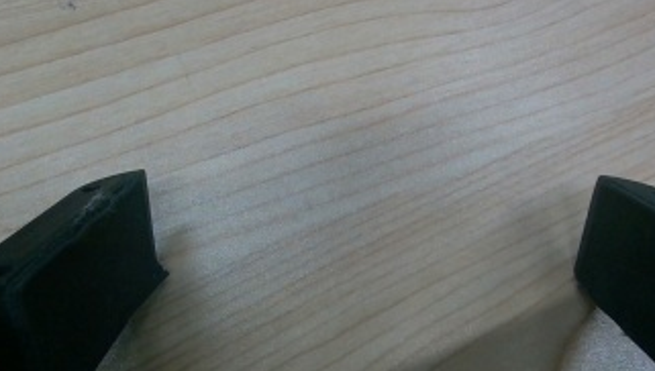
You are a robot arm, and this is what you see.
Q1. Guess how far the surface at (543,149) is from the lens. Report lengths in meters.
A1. Maybe 0.110 meters.

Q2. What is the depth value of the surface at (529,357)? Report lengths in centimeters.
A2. I'd estimate 9.2 centimeters.

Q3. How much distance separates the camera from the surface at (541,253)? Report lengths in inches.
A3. About 3.9 inches.

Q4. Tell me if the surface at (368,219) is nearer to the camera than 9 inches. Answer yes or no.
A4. Yes.

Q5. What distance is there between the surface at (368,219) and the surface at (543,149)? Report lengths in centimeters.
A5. Close to 4.8 centimeters.

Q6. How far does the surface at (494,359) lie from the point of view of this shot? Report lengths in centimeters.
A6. Maybe 9.2 centimeters.

